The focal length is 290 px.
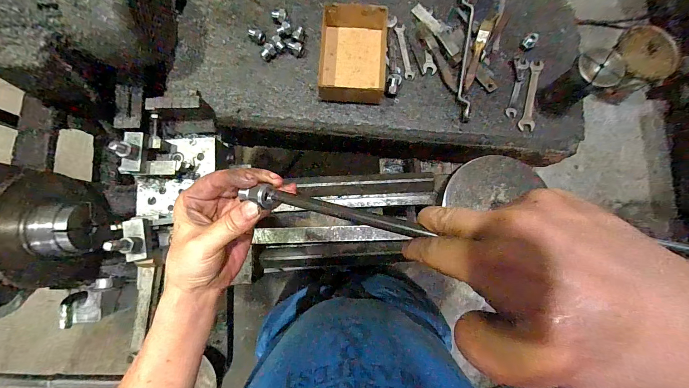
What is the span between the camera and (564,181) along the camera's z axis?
136.8 cm

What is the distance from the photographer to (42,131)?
51.4cm

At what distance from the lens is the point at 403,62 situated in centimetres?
55.4

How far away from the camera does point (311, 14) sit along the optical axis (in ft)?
1.840

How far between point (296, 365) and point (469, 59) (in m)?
0.565

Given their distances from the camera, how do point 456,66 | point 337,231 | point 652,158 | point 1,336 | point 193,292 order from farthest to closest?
point 652,158 > point 1,336 > point 456,66 > point 337,231 > point 193,292

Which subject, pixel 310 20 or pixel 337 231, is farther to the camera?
pixel 310 20

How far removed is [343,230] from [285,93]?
278 mm

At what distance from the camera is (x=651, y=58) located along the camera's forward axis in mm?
1181

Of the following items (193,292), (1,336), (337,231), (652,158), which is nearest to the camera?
(193,292)

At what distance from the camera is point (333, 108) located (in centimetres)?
53.7

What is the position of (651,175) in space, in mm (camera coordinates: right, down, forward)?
(1465, -90, 1388)

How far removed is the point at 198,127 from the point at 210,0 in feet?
0.977

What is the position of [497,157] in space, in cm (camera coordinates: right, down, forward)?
(25.6, -6.0, 48.6)

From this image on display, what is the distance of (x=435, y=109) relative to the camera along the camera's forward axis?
54.3 centimetres

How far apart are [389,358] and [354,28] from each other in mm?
549

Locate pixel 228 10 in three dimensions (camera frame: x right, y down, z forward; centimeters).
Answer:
(-22.7, -35.9, 57.0)

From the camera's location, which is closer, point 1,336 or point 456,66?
point 456,66

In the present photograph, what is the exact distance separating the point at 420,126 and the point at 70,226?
0.544 metres

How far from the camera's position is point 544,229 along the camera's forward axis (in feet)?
0.380

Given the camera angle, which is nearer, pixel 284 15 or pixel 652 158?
pixel 284 15

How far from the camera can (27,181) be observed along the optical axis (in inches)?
14.53

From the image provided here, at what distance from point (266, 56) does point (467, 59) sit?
1.231ft
